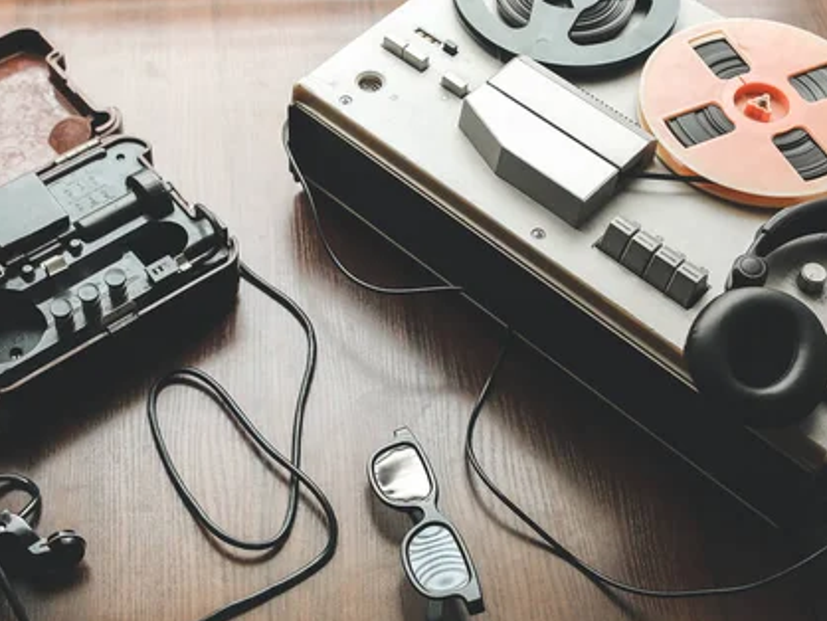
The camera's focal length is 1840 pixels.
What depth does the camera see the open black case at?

4.4 ft

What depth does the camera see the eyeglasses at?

4.1 ft

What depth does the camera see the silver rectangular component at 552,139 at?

4.3 ft

